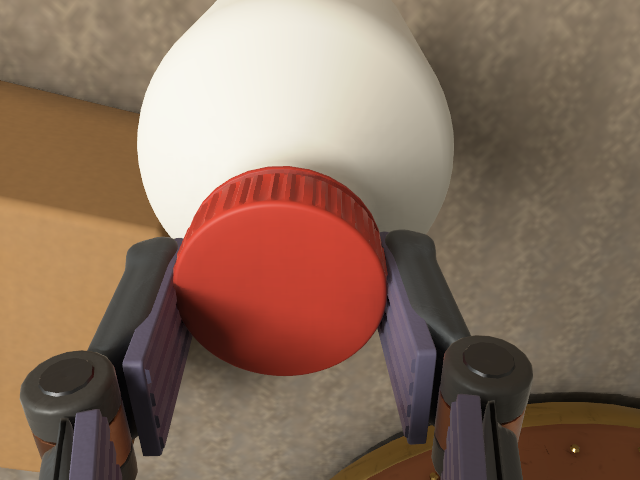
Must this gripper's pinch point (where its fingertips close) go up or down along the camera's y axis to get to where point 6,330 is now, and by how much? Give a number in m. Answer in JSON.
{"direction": "down", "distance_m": 0.034}

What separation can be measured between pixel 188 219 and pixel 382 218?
54 mm

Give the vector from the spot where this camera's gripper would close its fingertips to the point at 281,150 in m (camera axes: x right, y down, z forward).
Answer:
(-0.001, -0.037, 0.007)

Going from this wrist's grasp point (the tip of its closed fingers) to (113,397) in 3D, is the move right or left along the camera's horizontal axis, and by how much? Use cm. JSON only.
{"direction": "left", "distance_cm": 2.6}

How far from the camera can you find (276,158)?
140 mm

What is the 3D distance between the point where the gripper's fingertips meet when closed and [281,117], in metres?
0.047

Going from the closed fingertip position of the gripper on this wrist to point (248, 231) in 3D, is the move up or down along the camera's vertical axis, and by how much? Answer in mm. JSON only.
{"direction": "up", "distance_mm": 18}

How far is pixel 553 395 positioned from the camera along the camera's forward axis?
600 millimetres

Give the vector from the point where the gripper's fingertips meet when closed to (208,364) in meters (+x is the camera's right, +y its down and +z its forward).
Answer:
(-0.096, 0.101, 0.420)

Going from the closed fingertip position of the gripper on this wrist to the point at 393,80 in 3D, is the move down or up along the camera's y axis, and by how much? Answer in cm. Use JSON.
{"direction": "up", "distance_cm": 5.9}

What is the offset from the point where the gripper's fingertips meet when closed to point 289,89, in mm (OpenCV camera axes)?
(1, -54, 14)

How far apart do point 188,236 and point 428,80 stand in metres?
0.086

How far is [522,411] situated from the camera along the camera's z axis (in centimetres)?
10.0

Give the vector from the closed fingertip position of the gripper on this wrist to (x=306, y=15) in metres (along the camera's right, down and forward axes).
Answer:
(0.005, -0.075, 0.022)

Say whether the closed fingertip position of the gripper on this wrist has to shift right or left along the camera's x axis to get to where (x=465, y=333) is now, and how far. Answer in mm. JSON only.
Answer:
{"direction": "right", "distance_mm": 35}

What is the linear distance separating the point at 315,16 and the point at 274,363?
0.296 ft

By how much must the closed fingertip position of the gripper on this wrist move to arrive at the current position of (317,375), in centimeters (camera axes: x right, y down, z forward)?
(0.6, 11.4, 43.4)

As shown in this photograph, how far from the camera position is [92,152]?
0.355 meters

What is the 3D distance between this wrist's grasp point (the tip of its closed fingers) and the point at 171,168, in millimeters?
56

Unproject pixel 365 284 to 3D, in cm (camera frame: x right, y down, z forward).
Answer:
(0.9, 0.9, 12.4)
